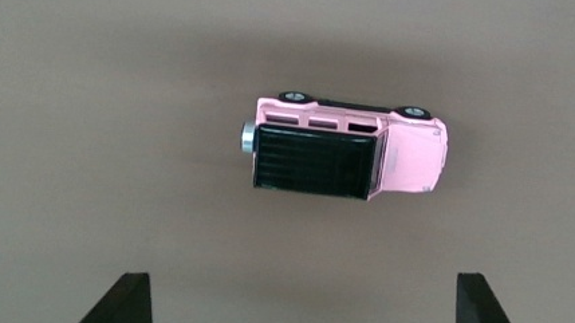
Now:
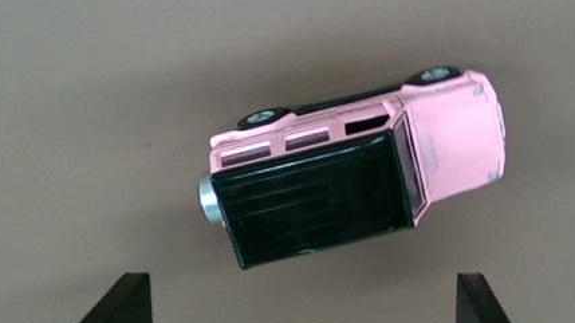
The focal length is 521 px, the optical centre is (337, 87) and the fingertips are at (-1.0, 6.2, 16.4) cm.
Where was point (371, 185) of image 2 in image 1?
[351, 166]
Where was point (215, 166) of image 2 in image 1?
[261, 118]
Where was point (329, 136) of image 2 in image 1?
[337, 126]
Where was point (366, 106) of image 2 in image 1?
[365, 116]
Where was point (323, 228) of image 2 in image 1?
[312, 180]
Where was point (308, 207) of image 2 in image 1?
[309, 164]
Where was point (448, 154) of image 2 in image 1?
[403, 165]
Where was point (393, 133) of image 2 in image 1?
[376, 140]
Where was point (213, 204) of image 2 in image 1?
[249, 140]
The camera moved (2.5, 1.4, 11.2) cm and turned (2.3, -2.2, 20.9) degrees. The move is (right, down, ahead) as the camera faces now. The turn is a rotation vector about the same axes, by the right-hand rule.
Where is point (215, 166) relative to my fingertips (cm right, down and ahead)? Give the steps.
Same point in image 1: (261, 118)
Lens distortion: small
With the camera's turn undone = (261, 118) rotated by (-2.3, 2.2, -20.9) degrees = (300, 160)
Parallax in x = 300 - 215 = 85 px
Pixels from centre = 300 - 337 = -37 px
Depth = (focal length · move right - pixels from centre · move ahead) / parallax = (521 · 2.5 - (-37) · 11.2) / 85 = (1302.5 - (-414.4)) / 85 = 1716.9 / 85 = 20.2 cm
Right of the camera = (x - centre x) · depth / focal length = (215 - 337) · 20.2 / 521 = -4.7 cm
Down from the camera = (y - centre y) · depth / focal length = (166 - 87) · 20.2 / 521 = 3.1 cm
From the fingertips = (right, down, depth) - fingertips = (-4.7, 3.1, 20.2) - (-1.0, 6.2, 16.4) = (-3.7, -3.1, 3.8) cm
Between the fingers? no
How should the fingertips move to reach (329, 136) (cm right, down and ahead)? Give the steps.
Same point in image 1: (337, 126)
Lens distortion: small
With the camera's turn undone = (337, 126) rotated by (-2.3, 2.2, -20.9) degrees = (374, 141)
Parallax in x = 374 - 329 = 45 px
Pixels from centre = 374 - 337 = 37 px
Depth = (focal length · move right - pixels from centre · move ahead) / parallax = (521 · 2.5 - 37 · 11.2) / 45 = (1302.5 - 414.4) / 45 = 888.1 / 45 = 19.7 cm
Right of the camera = (x - centre x) · depth / focal length = (329 - 337) · 19.7 / 521 = -0.3 cm
Down from the camera = (y - centre y) · depth / focal length = (136 - 87) · 19.7 / 521 = 1.9 cm
From the fingertips = (right, down, depth) - fingertips = (-0.3, 1.9, 19.7) - (-1.0, 6.2, 16.4) = (0.7, -4.3, 3.3) cm
Between the fingers? no
